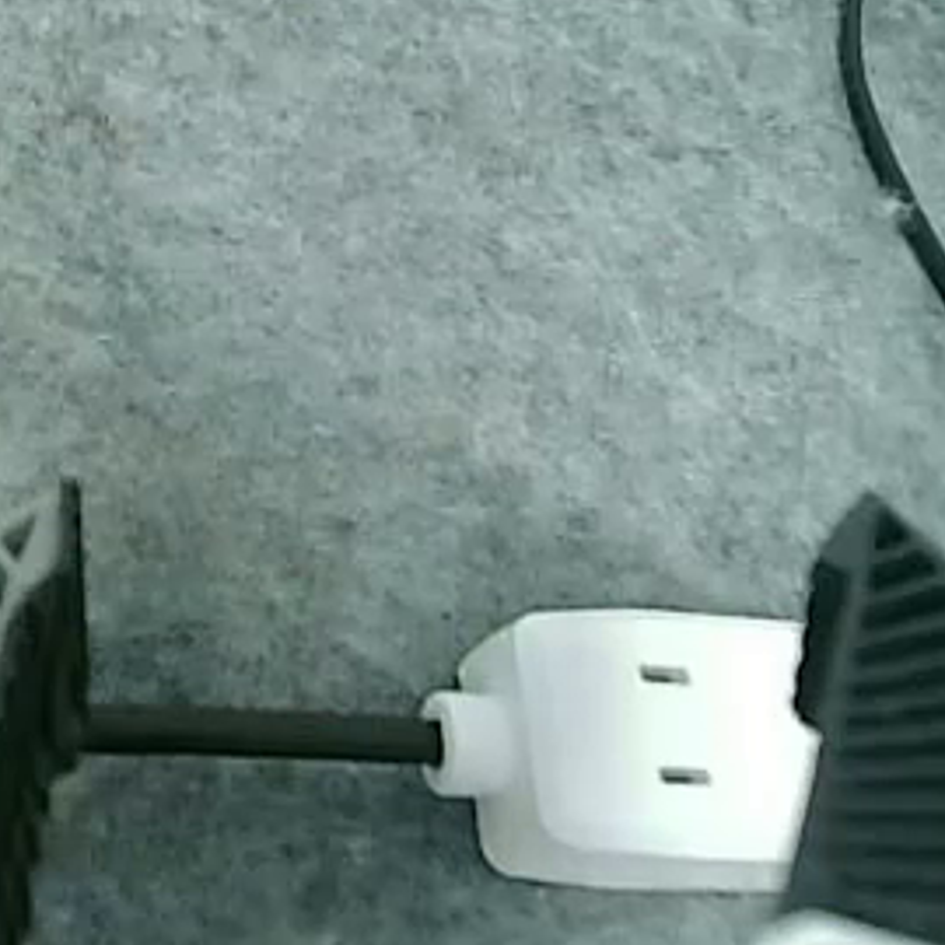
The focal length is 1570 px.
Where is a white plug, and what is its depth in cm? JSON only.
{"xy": [628, 747], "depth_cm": 18.1}
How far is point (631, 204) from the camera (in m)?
0.26
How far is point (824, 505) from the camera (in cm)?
23.4
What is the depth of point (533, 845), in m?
0.18
